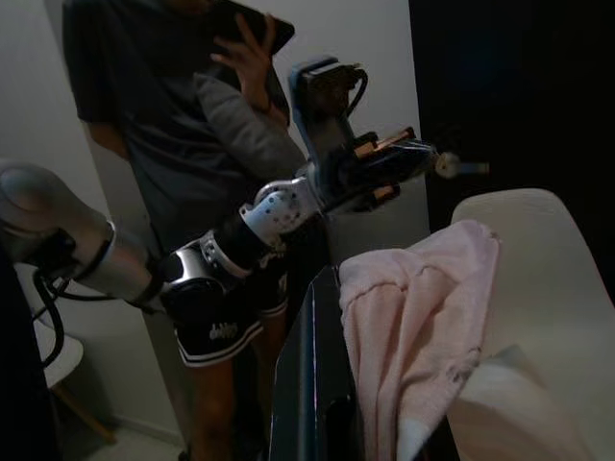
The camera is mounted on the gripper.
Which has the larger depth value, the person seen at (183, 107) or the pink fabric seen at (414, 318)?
the person

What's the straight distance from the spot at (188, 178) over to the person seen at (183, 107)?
6.2 in

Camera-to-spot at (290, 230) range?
16.3 in

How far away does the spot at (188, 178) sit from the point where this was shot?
35.0 in

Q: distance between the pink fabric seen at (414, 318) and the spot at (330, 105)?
12.1 in

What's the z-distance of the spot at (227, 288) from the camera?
17.4 in

